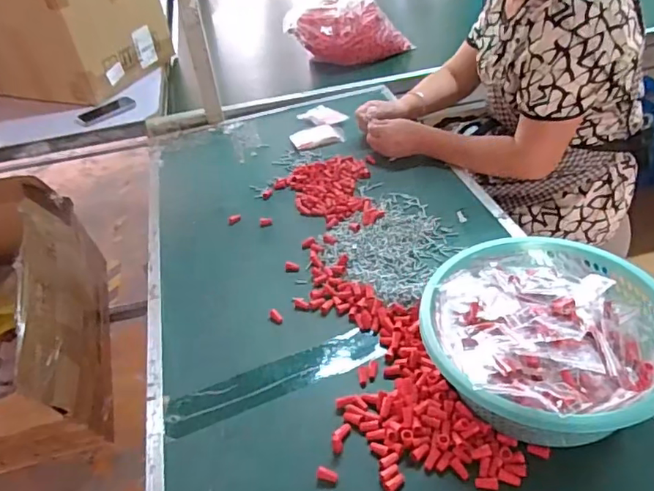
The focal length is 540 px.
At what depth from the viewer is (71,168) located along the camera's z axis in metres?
2.651

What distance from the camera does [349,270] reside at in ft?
2.716

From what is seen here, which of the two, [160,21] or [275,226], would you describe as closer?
[275,226]

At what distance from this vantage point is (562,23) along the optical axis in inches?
34.56

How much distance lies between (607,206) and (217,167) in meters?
0.804

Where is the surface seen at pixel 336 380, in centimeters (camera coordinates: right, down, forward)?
(1.2, 17.3, 68.7)

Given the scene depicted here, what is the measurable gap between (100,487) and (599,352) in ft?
4.354

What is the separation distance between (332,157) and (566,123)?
44.1 cm

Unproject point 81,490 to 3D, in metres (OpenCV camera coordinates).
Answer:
(-0.644, 0.643, 1.408)

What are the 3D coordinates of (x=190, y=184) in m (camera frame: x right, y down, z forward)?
(-0.281, -0.125, 1.100)

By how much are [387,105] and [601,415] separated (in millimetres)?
767

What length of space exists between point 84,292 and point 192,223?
64.2cm

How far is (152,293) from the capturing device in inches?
34.13

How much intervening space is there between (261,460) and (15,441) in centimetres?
109.2

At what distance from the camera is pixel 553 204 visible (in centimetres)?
109.3

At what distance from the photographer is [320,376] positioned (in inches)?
27.38

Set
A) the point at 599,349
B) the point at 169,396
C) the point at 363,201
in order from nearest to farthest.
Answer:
1. the point at 599,349
2. the point at 169,396
3. the point at 363,201

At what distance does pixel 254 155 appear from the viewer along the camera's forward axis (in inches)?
46.01

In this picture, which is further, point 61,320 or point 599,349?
point 61,320

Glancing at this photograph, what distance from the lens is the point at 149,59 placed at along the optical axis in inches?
63.79

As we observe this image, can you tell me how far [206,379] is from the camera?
0.720 m

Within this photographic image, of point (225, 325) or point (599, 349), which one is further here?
point (225, 325)

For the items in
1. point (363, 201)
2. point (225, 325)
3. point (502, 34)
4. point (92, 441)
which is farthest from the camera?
point (92, 441)
